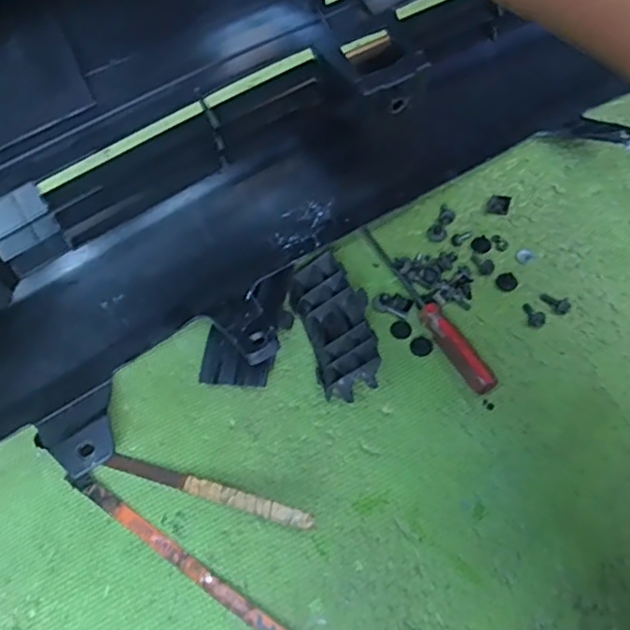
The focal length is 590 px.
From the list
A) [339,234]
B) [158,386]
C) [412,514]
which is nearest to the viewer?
[412,514]

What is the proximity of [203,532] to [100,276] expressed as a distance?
0.842ft

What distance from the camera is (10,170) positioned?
430 millimetres

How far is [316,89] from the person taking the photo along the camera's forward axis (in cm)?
53.2

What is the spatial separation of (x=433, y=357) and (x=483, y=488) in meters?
0.120

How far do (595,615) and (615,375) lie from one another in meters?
0.197

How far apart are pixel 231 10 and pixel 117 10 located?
0.092 meters

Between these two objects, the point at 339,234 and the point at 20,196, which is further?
the point at 339,234

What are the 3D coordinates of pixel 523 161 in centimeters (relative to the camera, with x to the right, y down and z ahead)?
(22.4, -16.6, 63.5)

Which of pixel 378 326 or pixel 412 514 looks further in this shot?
pixel 378 326

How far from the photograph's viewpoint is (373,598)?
1.415 ft

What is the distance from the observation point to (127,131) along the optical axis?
0.461 metres

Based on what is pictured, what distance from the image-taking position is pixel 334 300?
545 millimetres

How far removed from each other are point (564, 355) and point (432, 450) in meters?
0.152

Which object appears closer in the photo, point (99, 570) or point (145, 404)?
point (99, 570)

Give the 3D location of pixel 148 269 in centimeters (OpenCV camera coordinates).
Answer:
(-15.6, -4.3, 55.9)

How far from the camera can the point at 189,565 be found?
0.431m

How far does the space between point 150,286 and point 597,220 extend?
445 mm

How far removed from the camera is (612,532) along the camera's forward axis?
46.5cm

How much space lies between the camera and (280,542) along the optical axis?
17.48 inches

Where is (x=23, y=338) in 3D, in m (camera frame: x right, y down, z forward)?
(-0.265, 0.021, 0.541)

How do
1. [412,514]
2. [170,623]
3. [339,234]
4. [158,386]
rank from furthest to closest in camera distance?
1. [339,234]
2. [158,386]
3. [412,514]
4. [170,623]

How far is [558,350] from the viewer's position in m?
0.529
